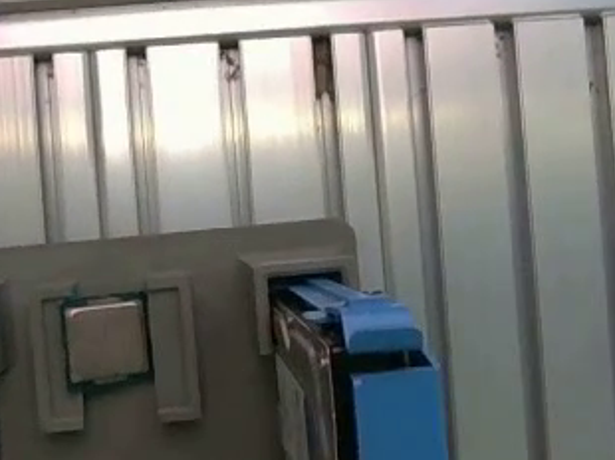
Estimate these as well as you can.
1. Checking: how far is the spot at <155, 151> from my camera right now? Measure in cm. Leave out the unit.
33
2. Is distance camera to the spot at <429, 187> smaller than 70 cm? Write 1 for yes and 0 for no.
1
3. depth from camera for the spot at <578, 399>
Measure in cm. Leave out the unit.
36
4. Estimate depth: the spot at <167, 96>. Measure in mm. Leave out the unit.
332
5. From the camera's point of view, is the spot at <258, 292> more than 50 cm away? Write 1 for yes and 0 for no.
0
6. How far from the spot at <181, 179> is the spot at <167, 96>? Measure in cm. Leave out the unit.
4
